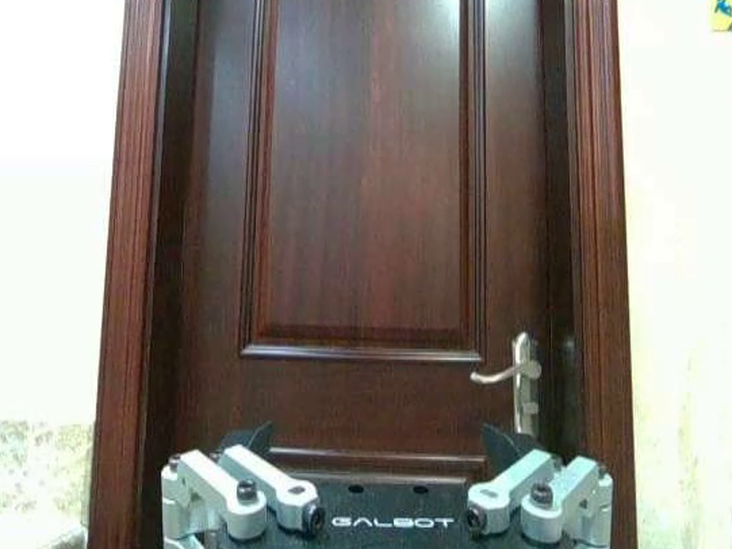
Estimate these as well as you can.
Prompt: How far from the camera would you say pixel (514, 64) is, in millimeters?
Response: 844 mm

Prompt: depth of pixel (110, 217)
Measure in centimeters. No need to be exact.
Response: 71 cm

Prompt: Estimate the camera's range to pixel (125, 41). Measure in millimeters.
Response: 748 mm

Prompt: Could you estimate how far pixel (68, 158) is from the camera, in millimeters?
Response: 750 mm

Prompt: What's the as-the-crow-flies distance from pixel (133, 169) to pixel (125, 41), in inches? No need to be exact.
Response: 7 in

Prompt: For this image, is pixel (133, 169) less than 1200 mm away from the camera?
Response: yep

